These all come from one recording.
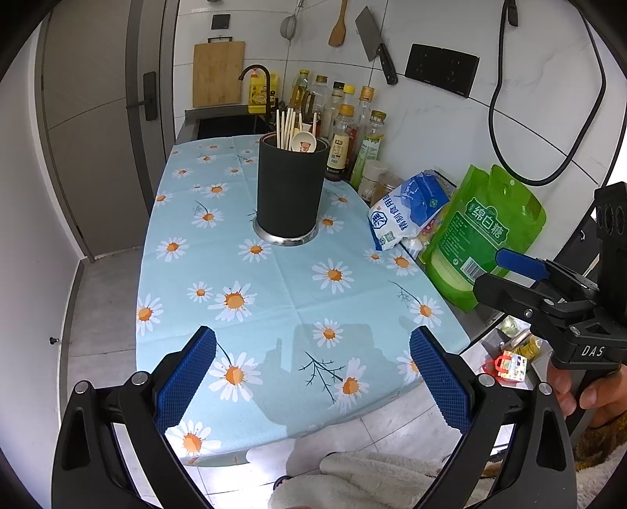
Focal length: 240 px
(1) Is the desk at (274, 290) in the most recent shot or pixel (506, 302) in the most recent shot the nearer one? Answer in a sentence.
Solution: Between pixel (506, 302) in the most recent shot and the desk at (274, 290) in the most recent shot, the nearer to the camera turns out to be pixel (506, 302) in the most recent shot.
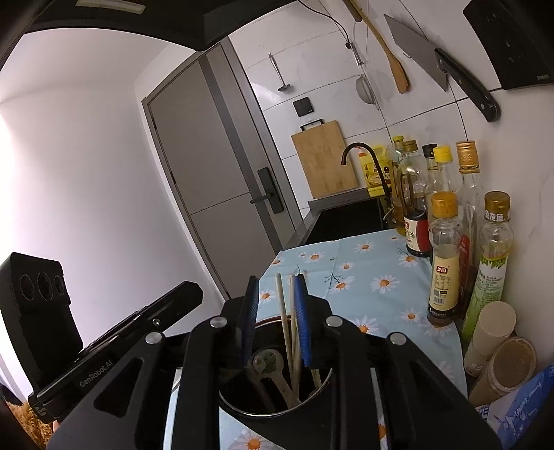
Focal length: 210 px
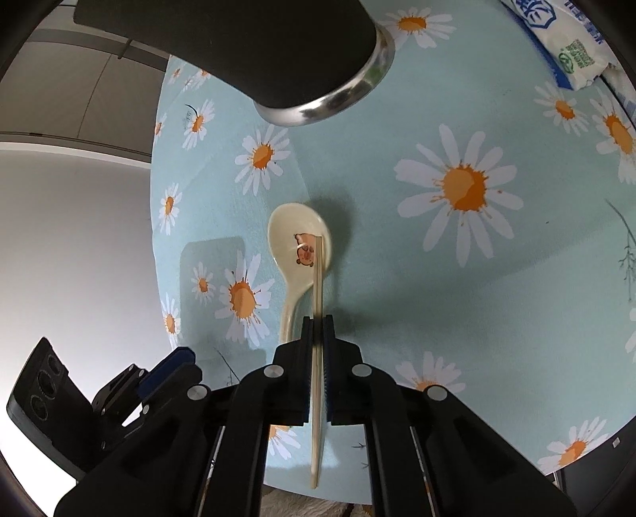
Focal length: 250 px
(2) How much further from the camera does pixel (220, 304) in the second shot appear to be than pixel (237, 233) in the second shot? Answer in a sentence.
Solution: The difference in camera distance, pixel (220, 304) in the second shot minus pixel (237, 233) in the second shot, is 33.5cm.
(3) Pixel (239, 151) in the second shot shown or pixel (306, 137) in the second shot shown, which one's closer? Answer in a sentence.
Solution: In the depth comparison of pixel (306, 137) in the second shot shown and pixel (239, 151) in the second shot shown, the closer one is pixel (306, 137) in the second shot shown.
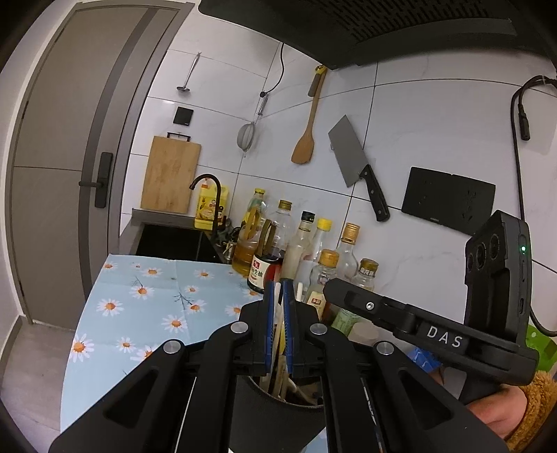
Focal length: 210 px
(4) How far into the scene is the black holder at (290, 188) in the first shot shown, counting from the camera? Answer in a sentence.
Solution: The black holder at (290, 188) in the first shot shown is at a depth of 33.9cm.
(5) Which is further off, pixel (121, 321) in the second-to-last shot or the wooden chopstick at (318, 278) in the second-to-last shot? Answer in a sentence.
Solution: From the camera's viewpoint, the farther of pixel (121, 321) in the second-to-last shot and the wooden chopstick at (318, 278) in the second-to-last shot is pixel (121, 321) in the second-to-last shot.
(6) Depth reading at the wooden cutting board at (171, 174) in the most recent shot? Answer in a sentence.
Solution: The distance from the camera to the wooden cutting board at (171, 174) in the most recent shot is 93.6cm.
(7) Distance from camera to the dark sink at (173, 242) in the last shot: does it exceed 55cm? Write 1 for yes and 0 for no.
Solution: 1
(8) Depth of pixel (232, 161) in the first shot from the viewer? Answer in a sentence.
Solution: The z-distance from the camera to pixel (232, 161) in the first shot is 61.5cm.
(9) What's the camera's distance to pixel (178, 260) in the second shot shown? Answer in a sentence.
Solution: Pixel (178, 260) in the second shot shown sits 153.9cm from the camera.
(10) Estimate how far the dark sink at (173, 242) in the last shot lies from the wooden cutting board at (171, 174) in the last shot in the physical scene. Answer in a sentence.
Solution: The Euclidean distance from the wooden cutting board at (171, 174) in the last shot to the dark sink at (173, 242) in the last shot measures 33.6cm.
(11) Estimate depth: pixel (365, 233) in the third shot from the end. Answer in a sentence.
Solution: The depth of pixel (365, 233) in the third shot from the end is 66.3cm.
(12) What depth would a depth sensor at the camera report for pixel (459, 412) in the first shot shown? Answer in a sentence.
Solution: Along the camera's viewing axis, pixel (459, 412) in the first shot shown is 6.1cm out.
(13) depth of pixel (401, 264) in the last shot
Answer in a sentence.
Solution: Pixel (401, 264) in the last shot lies at roughly 34.6cm from the camera.
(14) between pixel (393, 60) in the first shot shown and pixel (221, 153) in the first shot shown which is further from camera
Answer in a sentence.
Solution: Between pixel (393, 60) in the first shot shown and pixel (221, 153) in the first shot shown, the more distant from the lens is pixel (221, 153) in the first shot shown.
